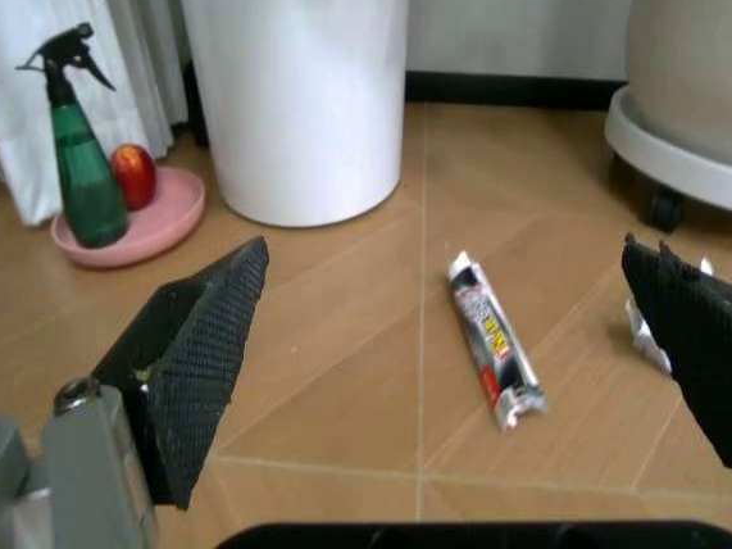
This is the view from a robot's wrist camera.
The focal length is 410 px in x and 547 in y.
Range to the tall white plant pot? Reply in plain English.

From where the picture was taken, the tall white plant pot is about 55.8 cm away.

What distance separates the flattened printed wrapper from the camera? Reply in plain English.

From the viewpoint of this photo, the flattened printed wrapper is 46.8 cm away.

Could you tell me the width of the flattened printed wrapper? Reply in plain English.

In reality, the flattened printed wrapper is 5.5 cm wide.

